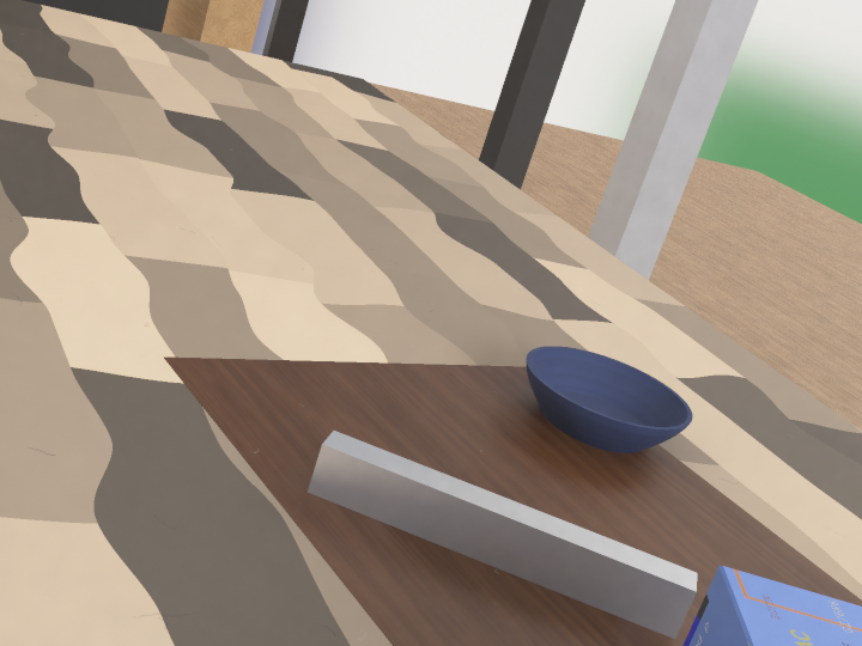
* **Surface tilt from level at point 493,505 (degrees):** 2
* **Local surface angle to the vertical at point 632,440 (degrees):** 36
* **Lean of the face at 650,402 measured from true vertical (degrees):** 36
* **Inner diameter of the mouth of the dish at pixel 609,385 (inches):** 3
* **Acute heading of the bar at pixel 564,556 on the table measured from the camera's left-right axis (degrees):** 13
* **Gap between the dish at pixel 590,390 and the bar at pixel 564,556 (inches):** 5
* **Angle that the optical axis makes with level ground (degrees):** 19
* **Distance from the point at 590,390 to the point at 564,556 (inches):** 8
